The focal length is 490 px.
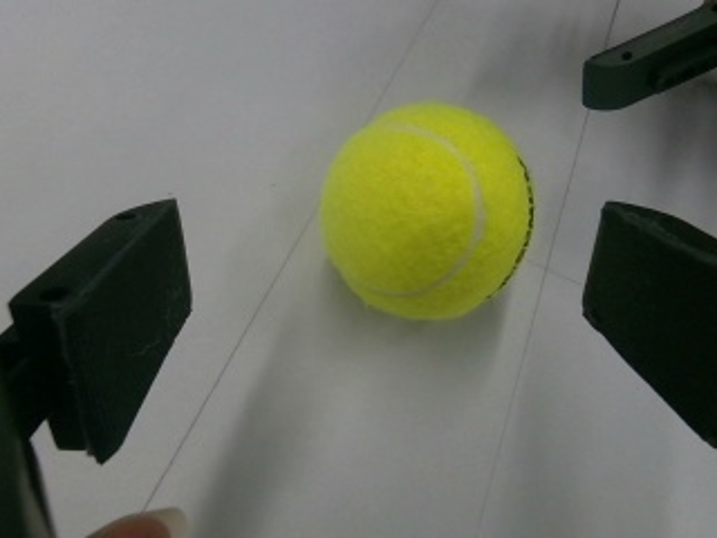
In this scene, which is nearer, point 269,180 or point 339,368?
point 339,368

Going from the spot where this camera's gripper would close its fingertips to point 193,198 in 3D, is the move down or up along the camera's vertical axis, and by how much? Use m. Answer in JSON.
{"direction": "up", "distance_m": 0.022}

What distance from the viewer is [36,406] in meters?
0.067

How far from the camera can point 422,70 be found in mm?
236

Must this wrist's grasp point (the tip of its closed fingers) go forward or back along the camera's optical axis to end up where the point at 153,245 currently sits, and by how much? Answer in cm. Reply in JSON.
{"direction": "back", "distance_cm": 2.3}

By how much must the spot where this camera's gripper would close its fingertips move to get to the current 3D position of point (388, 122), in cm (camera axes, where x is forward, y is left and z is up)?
(3.1, -0.4, 3.7)

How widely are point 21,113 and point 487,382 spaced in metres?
0.202

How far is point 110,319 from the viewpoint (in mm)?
73

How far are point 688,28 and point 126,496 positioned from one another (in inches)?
8.59

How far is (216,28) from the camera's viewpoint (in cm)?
22.5

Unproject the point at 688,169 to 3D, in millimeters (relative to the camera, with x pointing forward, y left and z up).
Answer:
(236, -161, 49)

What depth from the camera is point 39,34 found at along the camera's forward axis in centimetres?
20.4

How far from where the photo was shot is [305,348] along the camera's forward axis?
16.4cm

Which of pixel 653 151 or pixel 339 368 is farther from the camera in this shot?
pixel 653 151

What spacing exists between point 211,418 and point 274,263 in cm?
5.7

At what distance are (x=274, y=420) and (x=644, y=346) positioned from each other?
0.351 ft

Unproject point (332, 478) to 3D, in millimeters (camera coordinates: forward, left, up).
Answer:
(147, 8, -64)

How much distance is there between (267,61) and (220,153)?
0.188ft

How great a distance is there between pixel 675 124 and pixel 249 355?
0.241 metres

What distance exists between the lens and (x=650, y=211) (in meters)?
0.088

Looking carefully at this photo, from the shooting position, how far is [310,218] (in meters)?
0.187

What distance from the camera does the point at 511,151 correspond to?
5.42 inches

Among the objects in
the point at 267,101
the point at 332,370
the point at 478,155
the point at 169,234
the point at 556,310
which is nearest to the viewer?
the point at 169,234

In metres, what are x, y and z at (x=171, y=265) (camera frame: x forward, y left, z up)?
(0.091, 0.035, 0.001)

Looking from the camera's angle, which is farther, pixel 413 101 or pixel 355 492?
pixel 413 101

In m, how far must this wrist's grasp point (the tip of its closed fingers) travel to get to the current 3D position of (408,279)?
0.027

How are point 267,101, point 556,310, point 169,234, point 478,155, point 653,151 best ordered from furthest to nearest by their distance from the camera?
point 653,151
point 267,101
point 556,310
point 478,155
point 169,234
